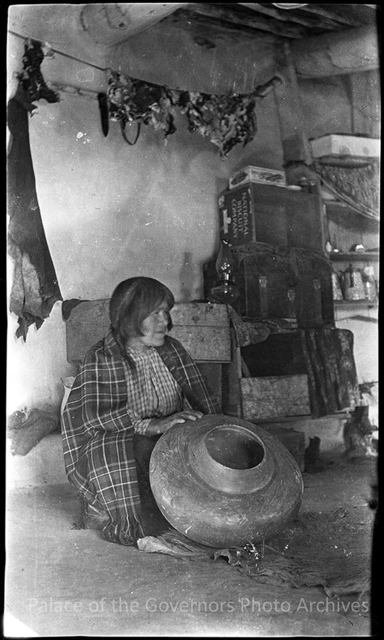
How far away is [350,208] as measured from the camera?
3680 mm

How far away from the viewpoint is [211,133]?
3623mm

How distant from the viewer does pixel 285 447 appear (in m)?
3.42

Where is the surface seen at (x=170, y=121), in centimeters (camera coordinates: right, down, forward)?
(-13, -115, 360)

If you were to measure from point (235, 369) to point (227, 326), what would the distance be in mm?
252

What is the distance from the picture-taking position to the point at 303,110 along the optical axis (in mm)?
3682

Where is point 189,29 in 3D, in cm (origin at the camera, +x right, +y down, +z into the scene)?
(-1, -169, 361)

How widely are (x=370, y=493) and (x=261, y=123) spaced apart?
2240 mm

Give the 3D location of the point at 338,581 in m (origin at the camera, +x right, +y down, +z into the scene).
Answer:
(0.78, 1.39, 3.28)

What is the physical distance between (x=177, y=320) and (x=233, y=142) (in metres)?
1.11

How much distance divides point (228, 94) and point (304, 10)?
649 mm

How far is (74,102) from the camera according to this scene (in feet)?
11.4

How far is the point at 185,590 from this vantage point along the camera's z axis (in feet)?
10.5

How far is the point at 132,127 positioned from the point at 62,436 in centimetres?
178

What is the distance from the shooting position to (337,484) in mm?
3488

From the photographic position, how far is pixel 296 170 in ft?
12.0

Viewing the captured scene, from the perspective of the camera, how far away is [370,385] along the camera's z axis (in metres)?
3.61

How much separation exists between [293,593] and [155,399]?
123 centimetres
